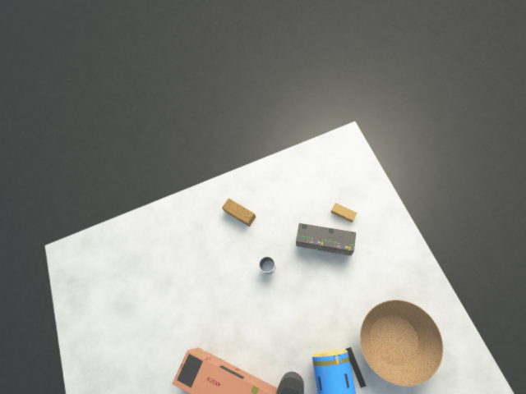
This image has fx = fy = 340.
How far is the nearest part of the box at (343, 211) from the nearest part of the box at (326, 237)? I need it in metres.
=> roughly 0.032 meters
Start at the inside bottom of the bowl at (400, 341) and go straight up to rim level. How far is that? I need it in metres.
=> roughly 0.051 meters
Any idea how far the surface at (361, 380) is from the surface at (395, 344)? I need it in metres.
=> roughly 0.093 meters
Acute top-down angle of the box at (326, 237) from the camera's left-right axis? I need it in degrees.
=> roughly 11°
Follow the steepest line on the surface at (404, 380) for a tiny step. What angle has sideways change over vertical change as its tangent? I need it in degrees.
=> roughly 22°
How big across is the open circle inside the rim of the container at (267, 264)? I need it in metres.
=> roughly 0.031 meters
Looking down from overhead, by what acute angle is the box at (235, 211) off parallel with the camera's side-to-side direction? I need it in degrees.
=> roughly 33°
